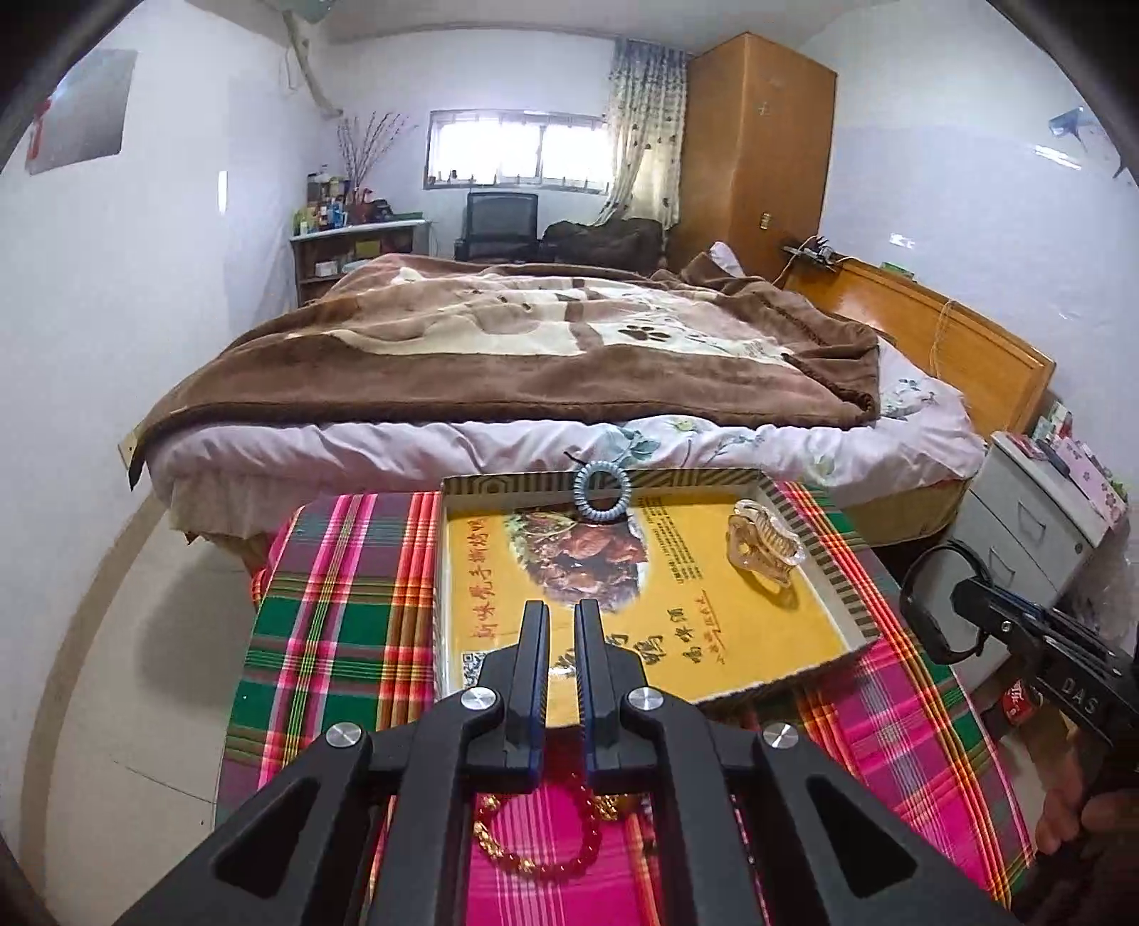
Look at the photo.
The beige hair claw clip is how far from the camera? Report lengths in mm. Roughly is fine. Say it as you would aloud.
Three hundred forty-four millimetres.
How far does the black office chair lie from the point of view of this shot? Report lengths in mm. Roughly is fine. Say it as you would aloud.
Two thousand one hundred ninety millimetres.
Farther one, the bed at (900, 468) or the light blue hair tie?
The bed.
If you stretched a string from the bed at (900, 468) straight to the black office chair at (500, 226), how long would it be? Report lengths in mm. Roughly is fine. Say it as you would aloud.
Two thousand three hundred seventy-eight millimetres.
